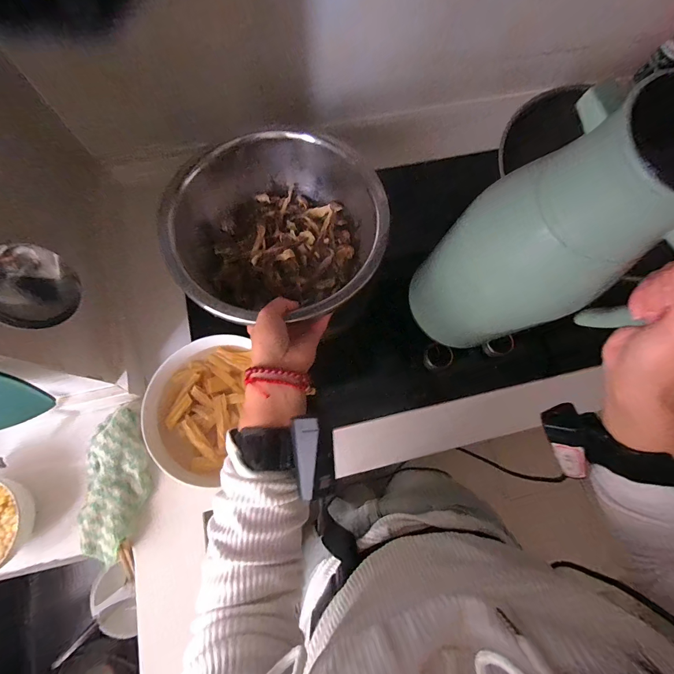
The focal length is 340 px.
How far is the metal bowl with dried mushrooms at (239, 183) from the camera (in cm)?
45.1
